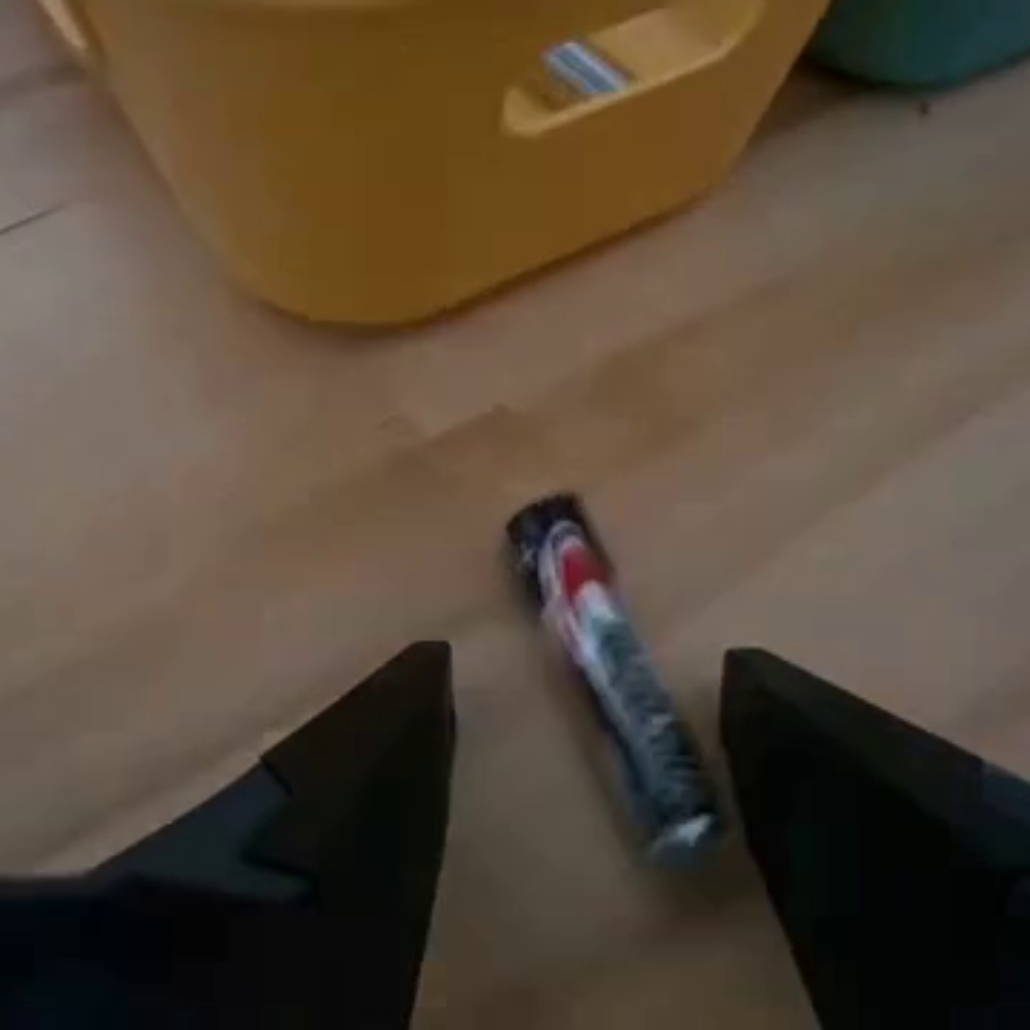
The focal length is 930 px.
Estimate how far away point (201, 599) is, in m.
0.115
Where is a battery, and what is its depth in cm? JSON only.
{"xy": [559, 556], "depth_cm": 11.2}
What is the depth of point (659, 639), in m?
0.116
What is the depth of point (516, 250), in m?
0.124
